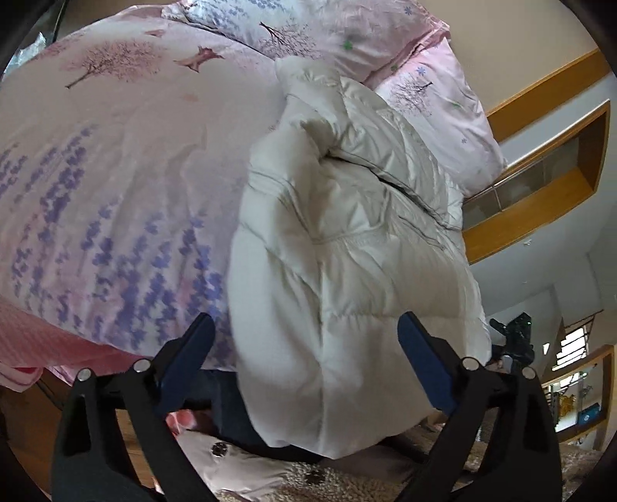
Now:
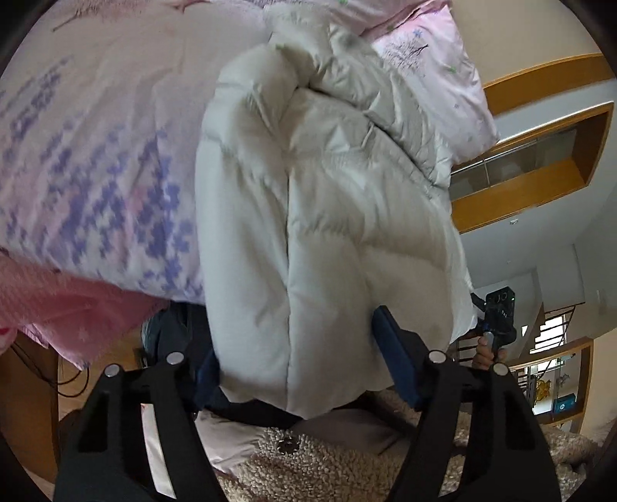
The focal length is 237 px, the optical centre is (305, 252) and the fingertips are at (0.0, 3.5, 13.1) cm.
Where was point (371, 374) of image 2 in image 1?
[392, 418]
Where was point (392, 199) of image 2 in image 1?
[409, 268]
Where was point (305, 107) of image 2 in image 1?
[329, 186]
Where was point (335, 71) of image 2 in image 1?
[352, 137]
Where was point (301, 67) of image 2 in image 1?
[322, 138]
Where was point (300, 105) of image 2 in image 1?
[325, 186]
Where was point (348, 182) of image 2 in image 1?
[369, 261]
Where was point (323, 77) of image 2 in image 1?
[342, 145]
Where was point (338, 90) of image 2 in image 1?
[356, 157]
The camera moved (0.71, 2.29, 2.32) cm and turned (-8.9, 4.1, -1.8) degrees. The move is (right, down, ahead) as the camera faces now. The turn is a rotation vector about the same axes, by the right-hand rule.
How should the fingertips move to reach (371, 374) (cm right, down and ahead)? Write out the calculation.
In image 1: (392, 418)
Lens distortion: too large to triangulate
Depth ≈ 11.3 cm
Right of the camera ≈ 3.6 cm
Down from the camera ≈ 6.6 cm
From the fingertips = (right, down, depth) - fingertips = (3.6, 6.6, 11.3) - (0.0, 3.5, 13.1) = (3.6, 3.1, -1.8) cm
Would the fingertips close on that exact spot? no
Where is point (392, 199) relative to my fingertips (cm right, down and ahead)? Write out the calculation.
In image 1: (409, 268)
Lens distortion: too large to triangulate
Depth ≈ 14.3 cm
Right of the camera ≈ 5.7 cm
Down from the camera ≈ -3.4 cm
From the fingertips = (right, down, depth) - fingertips = (5.7, -3.4, 14.3) - (0.0, 3.5, 13.1) = (5.7, -6.9, 1.2) cm
Would the fingertips close on that exact spot? no
